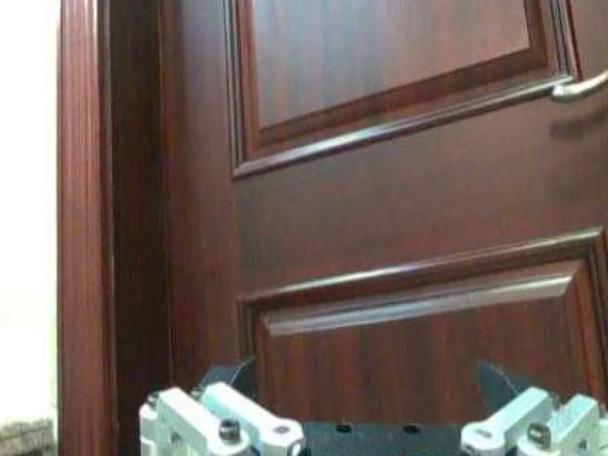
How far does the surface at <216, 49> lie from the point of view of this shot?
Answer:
About 722 mm from the camera.
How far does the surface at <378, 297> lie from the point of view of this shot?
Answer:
About 580 mm from the camera.
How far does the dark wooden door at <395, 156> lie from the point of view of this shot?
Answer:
About 586 mm from the camera.
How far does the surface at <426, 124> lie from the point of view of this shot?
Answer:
About 572 mm from the camera.
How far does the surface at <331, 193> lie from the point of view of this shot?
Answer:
About 618 mm from the camera.
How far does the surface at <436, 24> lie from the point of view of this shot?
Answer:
About 577 mm from the camera.
